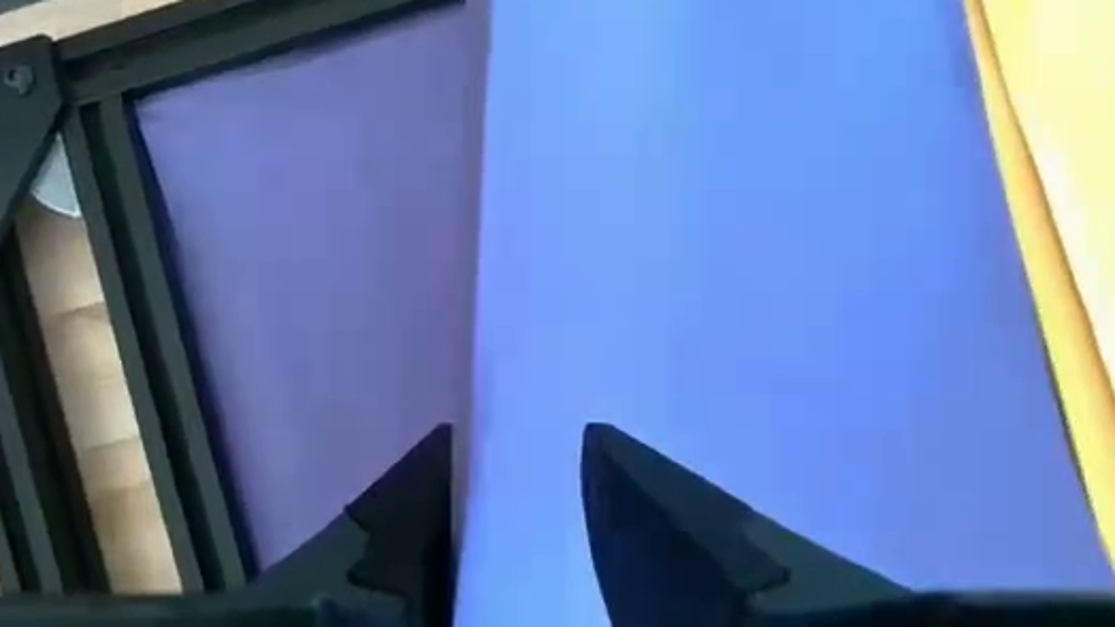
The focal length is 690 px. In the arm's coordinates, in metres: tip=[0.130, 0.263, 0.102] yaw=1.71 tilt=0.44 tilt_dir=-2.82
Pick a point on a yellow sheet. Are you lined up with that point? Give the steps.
Yellow sheet: pixel (1052, 3)
Where the gripper would land: (530, 434)
Offset right in the picture ≈ 0.143 m
Offset up in the picture ≈ 0.117 m
Picture right, in the arm's axes = (cos(yaw), sin(yaw)) = (cos(1.71), sin(1.71)) = (-0.139, 0.990)
Picture up, in the arm's axes = (-sin(yaw), cos(yaw)) = (-0.990, -0.139)
Move = offset right × picture right + offset up × picture up = 0.143 × (-0.139, 0.990) + 0.117 × (-0.990, -0.139) = (-0.136, 0.125) m
Target = tip + move = (0.130, 0.263) + (-0.136, 0.125) = (-0.006, 0.388) m
Length of the move = √((-0.136)² + 0.125²) = 0.185 m
Lined up (within 0.02 m)? 0.185 ≥ 0.02, so no
